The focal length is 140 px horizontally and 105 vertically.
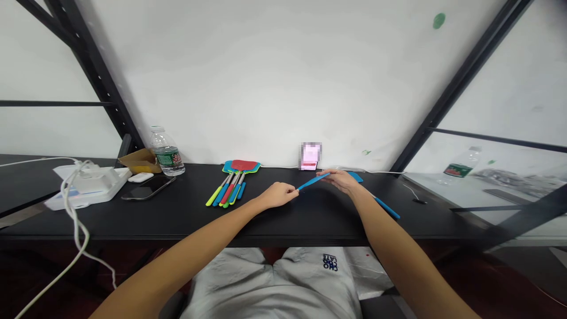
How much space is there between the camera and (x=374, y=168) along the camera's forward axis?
2.307 ft

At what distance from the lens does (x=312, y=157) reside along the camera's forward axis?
24.21 inches

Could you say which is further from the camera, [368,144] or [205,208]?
[368,144]

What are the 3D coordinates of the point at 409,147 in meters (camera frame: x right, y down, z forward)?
(0.549, -0.074, 0.629)

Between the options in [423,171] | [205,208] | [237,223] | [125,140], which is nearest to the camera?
[237,223]

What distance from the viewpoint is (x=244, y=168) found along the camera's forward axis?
22.64 inches

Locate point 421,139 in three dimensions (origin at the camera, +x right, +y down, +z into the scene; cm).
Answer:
(57.0, -11.6, 59.6)

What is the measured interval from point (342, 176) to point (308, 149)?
0.762ft

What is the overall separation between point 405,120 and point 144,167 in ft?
3.35

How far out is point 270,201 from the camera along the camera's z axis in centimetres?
34.7

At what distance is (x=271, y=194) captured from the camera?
35.9cm

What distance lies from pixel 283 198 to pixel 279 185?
46mm

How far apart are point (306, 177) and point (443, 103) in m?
0.63

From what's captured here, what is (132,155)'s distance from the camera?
524mm

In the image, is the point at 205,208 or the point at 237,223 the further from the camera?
the point at 205,208

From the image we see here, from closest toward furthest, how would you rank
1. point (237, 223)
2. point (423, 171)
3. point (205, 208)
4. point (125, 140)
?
point (237, 223) < point (205, 208) < point (125, 140) < point (423, 171)

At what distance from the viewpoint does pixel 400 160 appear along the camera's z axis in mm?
668

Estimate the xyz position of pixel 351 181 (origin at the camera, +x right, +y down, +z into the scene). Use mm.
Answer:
(184, 81, 397)

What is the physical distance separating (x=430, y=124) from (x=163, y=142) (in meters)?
0.98

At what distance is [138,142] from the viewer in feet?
1.83

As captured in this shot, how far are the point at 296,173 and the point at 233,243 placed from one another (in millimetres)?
413

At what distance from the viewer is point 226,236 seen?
270 mm

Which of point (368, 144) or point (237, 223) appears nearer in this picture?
point (237, 223)
